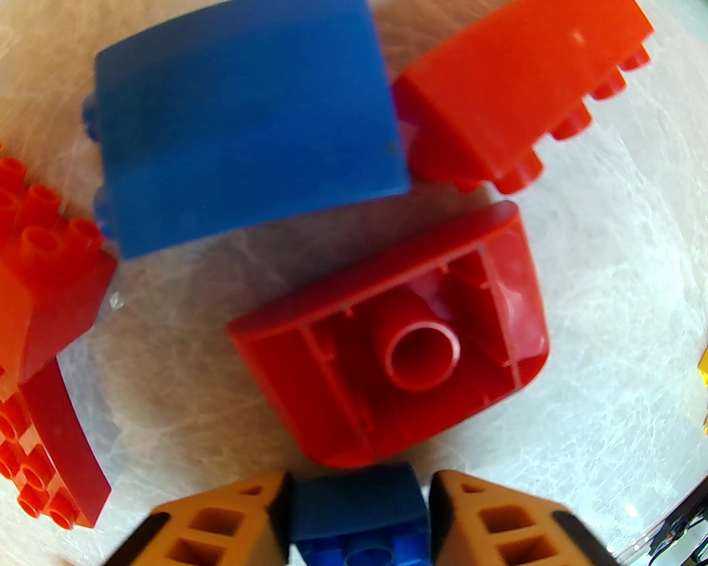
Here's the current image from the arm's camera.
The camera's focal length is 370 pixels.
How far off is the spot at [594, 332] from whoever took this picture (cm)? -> 9.1 centimeters
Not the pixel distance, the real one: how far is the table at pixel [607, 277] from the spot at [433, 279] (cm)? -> 6.0 centimeters
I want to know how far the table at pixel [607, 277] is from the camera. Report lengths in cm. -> 8.7 centimeters
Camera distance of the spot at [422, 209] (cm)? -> 7.6 centimeters
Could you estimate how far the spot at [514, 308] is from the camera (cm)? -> 6.3 centimeters
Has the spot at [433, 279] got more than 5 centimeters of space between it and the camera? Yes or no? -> yes
